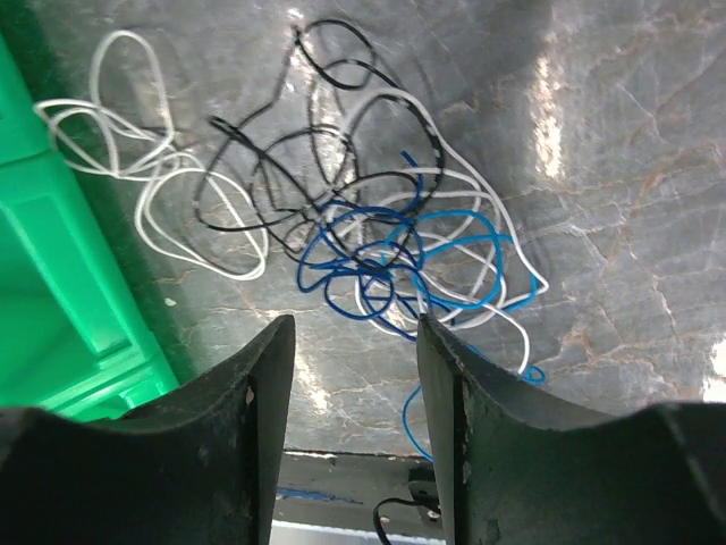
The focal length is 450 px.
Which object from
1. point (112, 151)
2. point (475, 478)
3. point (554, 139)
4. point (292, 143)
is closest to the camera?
point (475, 478)

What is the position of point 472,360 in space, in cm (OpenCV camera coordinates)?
(2.6, 2.0, 10.4)

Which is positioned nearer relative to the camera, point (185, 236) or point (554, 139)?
point (554, 139)

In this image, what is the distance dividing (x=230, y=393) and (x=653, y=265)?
17.4 centimetres

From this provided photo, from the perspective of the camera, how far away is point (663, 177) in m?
0.158

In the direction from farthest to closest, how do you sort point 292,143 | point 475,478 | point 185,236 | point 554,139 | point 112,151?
point 185,236
point 112,151
point 292,143
point 554,139
point 475,478

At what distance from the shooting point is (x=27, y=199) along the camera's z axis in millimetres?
180

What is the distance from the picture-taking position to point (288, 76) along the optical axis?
0.547ft

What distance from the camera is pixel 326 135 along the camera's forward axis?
0.177m

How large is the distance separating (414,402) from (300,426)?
0.308 feet

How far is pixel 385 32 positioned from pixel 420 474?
0.912 ft

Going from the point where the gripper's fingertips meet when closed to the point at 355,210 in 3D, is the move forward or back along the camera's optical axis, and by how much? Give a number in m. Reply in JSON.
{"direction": "forward", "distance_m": 0.038}

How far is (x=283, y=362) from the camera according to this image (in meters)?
0.125

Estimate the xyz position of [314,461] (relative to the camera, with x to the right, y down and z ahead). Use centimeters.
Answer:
(-3.6, 14.4, 33.9)

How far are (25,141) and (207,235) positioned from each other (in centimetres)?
8.2

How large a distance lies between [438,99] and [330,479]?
0.300 m

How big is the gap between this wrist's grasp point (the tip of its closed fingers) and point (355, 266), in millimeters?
62

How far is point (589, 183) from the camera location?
16.5cm

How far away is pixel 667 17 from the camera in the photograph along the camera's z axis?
0.428 ft

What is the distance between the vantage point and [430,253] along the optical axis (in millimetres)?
194

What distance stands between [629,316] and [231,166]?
18.9cm

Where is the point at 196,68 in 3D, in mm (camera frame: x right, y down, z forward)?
(-64, -80, 173)

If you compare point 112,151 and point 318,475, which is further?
point 318,475

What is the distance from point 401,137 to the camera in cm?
17.1

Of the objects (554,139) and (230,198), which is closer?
(554,139)

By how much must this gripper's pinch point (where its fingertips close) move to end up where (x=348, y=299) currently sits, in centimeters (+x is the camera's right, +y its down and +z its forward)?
(-0.4, -0.5, 7.9)

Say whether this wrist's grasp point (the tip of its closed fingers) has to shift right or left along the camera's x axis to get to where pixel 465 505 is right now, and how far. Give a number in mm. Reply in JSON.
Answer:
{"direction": "right", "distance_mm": 23}
